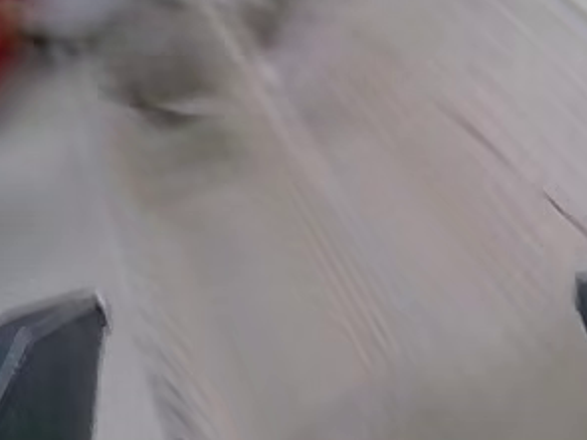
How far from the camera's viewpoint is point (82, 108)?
1.662 feet

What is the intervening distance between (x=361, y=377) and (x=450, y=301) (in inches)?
2.30

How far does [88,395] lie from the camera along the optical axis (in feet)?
0.32

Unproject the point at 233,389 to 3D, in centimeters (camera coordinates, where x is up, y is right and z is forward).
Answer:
(-7.8, -2.8, 35.6)

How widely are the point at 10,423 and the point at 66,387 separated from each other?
1.7cm

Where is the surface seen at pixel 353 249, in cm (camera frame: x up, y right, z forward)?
(-1.6, 3.1, 40.2)

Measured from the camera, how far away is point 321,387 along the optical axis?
13.82 inches

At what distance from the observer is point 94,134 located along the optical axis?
0.49 meters

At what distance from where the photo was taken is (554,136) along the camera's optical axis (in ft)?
1.43

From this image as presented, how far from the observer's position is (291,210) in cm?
42.6

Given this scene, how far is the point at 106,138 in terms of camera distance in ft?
1.58

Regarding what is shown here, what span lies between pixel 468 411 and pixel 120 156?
0.26m

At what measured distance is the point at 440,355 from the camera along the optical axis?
35.3 centimetres

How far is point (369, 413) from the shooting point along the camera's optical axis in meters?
0.34

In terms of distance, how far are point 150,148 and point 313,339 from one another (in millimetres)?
172

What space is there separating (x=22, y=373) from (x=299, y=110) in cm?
40.5

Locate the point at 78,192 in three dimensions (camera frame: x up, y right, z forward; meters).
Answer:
(0.016, -0.126, 0.457)
